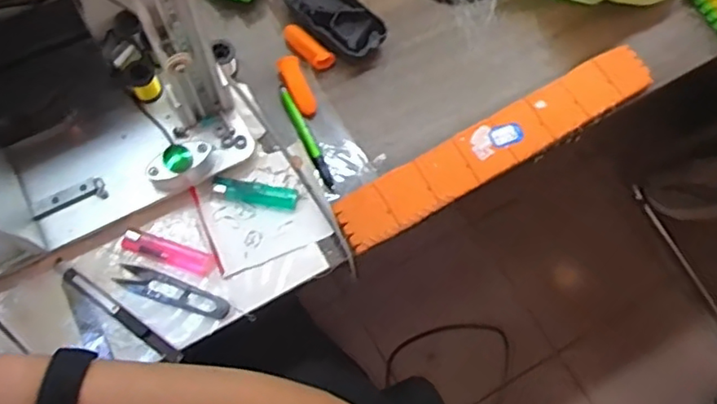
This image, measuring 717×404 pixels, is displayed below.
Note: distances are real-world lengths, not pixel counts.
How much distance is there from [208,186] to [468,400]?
0.815 metres

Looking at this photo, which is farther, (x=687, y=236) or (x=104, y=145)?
(x=687, y=236)

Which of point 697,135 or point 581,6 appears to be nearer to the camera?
point 581,6

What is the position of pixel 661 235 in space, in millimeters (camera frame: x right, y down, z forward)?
(631, 70, 1268)

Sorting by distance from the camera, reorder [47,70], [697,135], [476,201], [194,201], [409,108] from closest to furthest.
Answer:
[47,70] → [194,201] → [409,108] → [697,135] → [476,201]

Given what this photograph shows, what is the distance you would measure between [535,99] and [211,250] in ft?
1.127

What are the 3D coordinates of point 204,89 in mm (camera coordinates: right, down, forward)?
(-134, -98, 529)

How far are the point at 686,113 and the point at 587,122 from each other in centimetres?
68.3

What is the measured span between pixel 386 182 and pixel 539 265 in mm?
896

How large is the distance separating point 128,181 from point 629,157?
103.9 centimetres

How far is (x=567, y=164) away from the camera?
1297 millimetres

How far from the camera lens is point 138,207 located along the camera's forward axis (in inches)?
21.38

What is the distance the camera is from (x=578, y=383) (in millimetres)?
1162

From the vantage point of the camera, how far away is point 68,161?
0.551 m

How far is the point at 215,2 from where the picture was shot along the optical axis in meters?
0.645

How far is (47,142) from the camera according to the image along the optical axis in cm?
55.5

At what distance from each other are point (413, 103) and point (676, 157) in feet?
2.675

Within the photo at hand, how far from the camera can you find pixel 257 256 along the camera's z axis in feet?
1.800

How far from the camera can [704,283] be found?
1.225m

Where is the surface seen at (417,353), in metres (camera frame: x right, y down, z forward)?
(0.117, 0.299, 1.203)

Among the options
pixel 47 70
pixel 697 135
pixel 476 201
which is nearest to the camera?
pixel 47 70

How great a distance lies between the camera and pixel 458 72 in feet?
2.061

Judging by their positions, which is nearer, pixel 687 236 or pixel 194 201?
pixel 194 201
